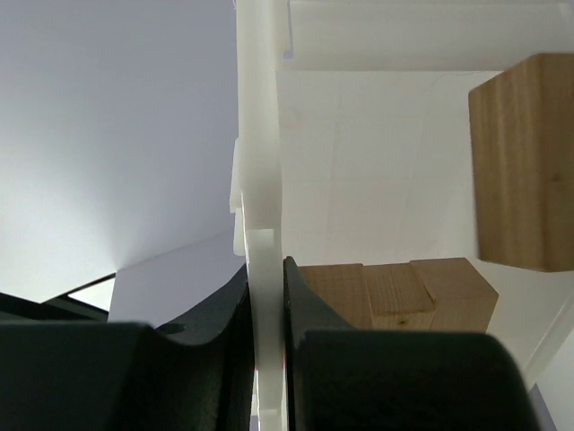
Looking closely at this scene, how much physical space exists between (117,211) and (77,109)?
296 millimetres

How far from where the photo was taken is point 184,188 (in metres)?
0.732

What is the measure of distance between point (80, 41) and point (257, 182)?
0.480 m

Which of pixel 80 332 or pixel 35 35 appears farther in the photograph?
pixel 35 35

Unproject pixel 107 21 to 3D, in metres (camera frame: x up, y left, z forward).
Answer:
(0.242, 0.220, 0.427)

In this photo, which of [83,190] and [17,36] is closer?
[17,36]

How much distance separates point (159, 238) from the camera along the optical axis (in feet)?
2.969

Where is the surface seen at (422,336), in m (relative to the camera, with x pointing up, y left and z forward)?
(-0.011, -0.013, 0.033)

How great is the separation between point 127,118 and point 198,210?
290 millimetres

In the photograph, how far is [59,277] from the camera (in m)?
1.080

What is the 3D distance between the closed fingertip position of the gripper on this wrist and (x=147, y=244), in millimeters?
860

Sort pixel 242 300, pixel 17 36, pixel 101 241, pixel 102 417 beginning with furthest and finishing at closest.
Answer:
pixel 101 241
pixel 17 36
pixel 242 300
pixel 102 417

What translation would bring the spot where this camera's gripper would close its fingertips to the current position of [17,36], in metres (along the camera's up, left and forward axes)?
(0.245, 0.330, 0.287)

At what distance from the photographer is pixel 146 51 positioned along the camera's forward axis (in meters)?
0.467

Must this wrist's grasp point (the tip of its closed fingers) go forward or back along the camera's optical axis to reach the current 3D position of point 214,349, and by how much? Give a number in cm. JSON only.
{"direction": "back", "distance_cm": 10.6}

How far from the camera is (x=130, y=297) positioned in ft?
3.258

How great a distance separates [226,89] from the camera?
20.86 inches

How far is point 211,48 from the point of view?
1.544 ft

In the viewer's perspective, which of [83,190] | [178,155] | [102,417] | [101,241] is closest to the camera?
[102,417]

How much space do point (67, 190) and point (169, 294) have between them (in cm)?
36.2

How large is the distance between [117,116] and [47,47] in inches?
5.06

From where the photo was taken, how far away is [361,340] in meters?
0.035

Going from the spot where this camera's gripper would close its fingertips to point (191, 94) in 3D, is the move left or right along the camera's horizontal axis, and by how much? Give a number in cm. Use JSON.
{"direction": "left", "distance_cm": 13.8}

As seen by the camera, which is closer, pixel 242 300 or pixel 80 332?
pixel 80 332

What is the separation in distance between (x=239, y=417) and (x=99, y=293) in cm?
131.4

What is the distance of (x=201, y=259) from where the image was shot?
914mm

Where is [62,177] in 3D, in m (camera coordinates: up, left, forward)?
(0.078, 0.432, 0.673)
